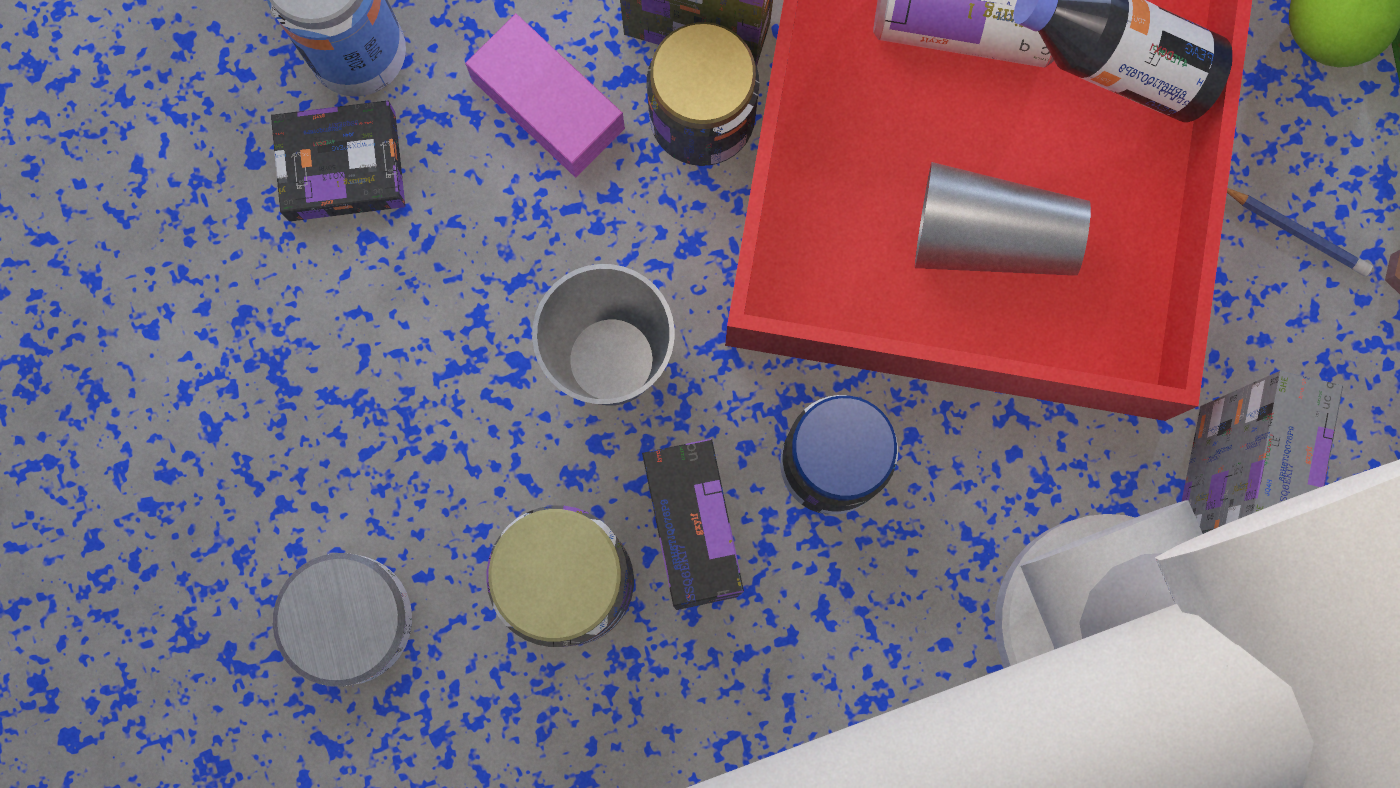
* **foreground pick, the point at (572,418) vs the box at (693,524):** box at (693,524)
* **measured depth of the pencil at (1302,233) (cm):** 114.2
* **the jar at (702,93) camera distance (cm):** 106.5
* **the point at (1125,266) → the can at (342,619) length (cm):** 57.0
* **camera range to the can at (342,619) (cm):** 107.7
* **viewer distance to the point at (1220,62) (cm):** 107.5
